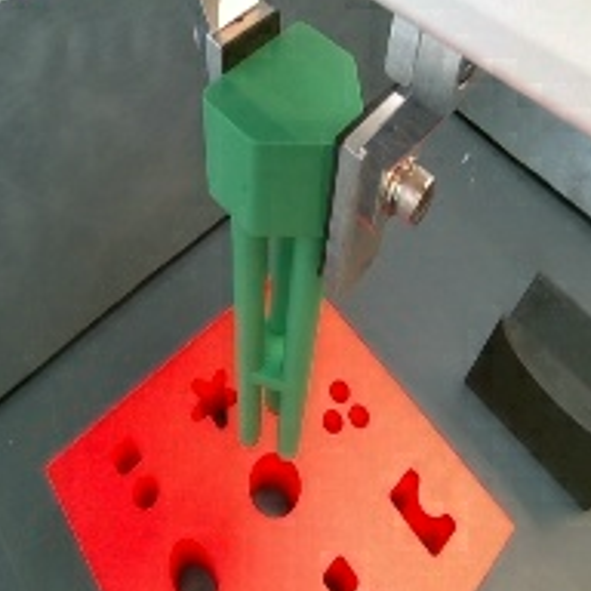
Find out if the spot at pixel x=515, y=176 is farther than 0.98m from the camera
no
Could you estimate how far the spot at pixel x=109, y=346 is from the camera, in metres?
~0.419m
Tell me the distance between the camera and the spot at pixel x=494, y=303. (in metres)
~0.484m
